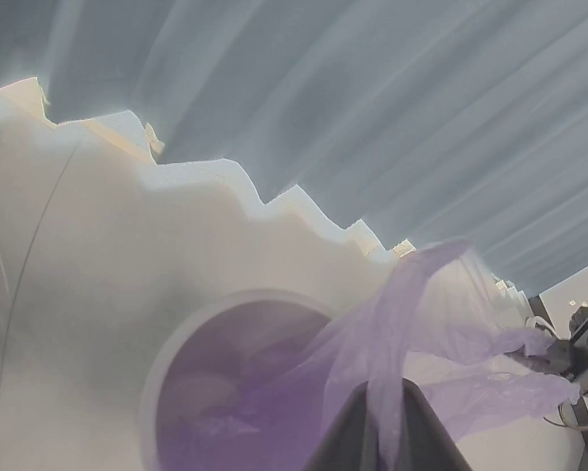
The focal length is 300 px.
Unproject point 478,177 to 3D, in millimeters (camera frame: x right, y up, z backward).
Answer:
(435, 143, -611)

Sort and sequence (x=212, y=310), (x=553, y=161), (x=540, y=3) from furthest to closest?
(x=553, y=161) > (x=540, y=3) > (x=212, y=310)

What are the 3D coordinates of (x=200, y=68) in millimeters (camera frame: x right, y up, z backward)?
(-144, 234, -399)

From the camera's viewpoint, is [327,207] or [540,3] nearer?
[540,3]

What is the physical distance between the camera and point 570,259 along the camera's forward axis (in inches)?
42.99

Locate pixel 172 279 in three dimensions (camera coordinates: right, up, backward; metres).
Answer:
(-0.194, -0.068, -0.475)

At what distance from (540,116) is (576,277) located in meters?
1.559

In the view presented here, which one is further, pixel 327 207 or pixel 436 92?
pixel 327 207

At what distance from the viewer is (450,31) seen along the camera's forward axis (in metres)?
0.336

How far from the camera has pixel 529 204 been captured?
2.443 ft

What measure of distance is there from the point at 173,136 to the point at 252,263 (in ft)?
0.870

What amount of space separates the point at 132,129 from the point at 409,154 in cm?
55.0

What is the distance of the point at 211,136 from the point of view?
53.8cm

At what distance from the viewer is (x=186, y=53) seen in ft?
1.337

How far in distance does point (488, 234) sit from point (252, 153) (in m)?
0.806

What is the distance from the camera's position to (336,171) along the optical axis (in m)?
0.674

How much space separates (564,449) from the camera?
0.822 m

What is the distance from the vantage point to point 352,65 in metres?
0.436

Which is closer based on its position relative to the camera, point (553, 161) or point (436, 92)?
point (436, 92)

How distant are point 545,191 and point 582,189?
6.33 inches

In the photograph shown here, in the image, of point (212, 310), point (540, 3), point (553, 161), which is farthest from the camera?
point (553, 161)

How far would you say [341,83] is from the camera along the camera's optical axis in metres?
0.458

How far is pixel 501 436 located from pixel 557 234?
31.05 inches
